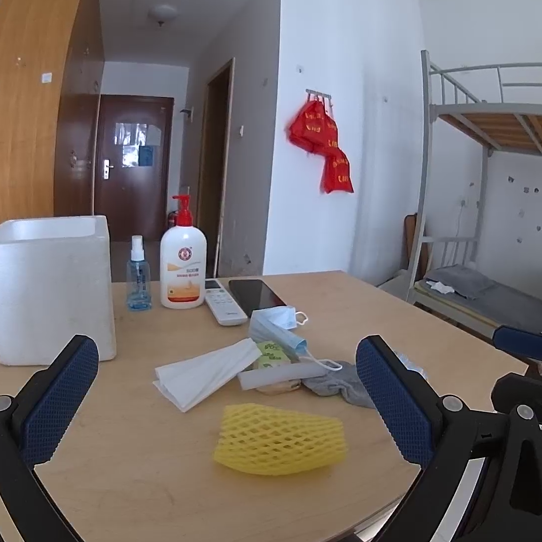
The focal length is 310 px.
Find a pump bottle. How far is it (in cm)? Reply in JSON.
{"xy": [183, 268], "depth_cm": 51.2}
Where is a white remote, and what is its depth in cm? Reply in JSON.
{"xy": [225, 302], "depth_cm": 52.8}
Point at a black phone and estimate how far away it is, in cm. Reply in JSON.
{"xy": [257, 295], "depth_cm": 59.1}
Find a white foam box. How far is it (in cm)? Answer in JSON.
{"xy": [46, 287], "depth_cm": 30.1}
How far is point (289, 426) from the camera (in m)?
0.219
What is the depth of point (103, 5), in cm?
195.8
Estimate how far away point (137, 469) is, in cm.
20.3
